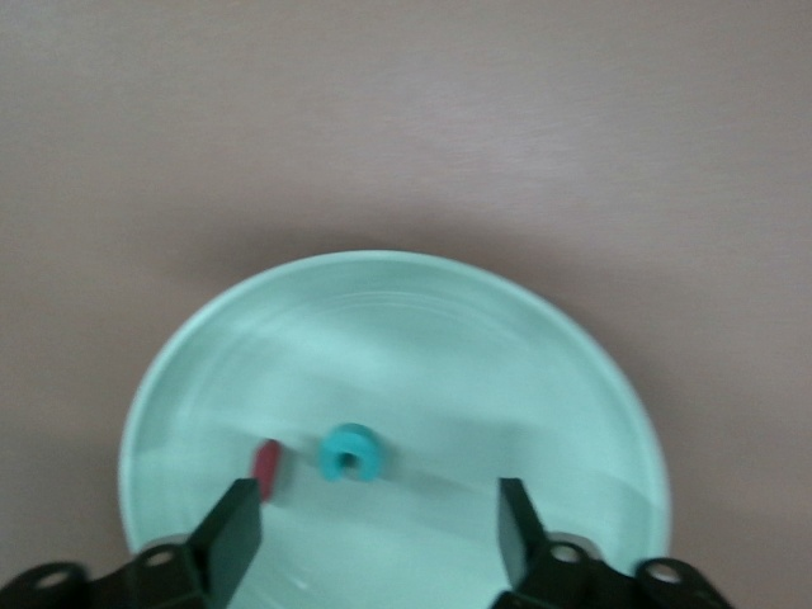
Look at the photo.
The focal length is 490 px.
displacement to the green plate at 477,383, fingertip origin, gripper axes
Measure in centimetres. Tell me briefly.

Approximately 3.6 cm to the right, 3.2 cm up and 2.5 cm forward.

